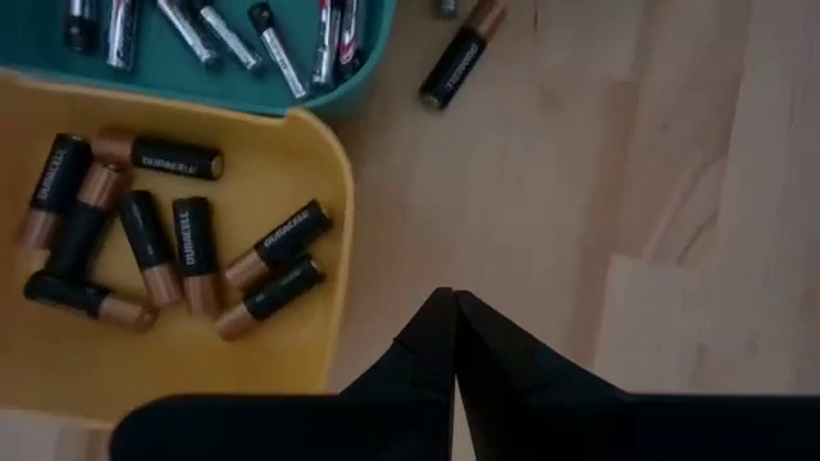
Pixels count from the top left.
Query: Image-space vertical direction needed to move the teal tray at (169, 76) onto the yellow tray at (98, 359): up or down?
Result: Down
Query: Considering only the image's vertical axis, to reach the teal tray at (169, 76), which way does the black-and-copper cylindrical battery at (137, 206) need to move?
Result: Up
